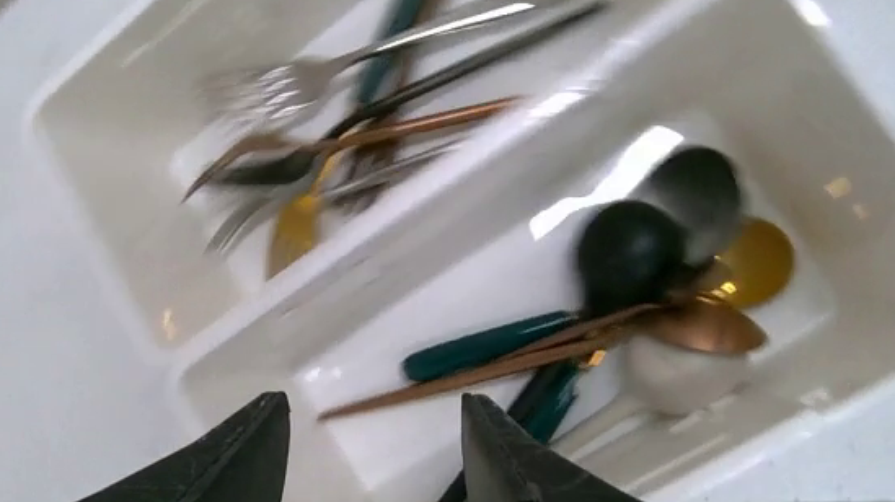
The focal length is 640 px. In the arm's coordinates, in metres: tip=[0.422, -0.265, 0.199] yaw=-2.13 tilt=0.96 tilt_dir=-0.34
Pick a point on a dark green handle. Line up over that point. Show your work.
Dark green handle: pixel (481, 347)
Where the gripper would land: (487, 382)
Error right in the picture: about 0.000 m
Error up in the picture: about 0.017 m
Picture right, in the arm's axes = (cos(yaw), sin(yaw)) = (cos(-2.13), sin(-2.13)) = (-0.531, -0.848)
Picture up, in the arm's axes = (-sin(yaw), cos(yaw)) = (0.848, -0.531)
Move = error right * picture right + error up * picture up = 0.000 * (-0.531, -0.848) + 0.017 * (0.848, -0.531) = (0.014, -0.009) m
Target = tip + move = (0.422, -0.265) + (0.014, -0.009) = (0.436, -0.274) m
Length of the move = sqrt(0.014^2 + (-0.009)^2) = 0.017 m
Already lined up (within 0.02 m)? 0.017 < 0.02, so yes
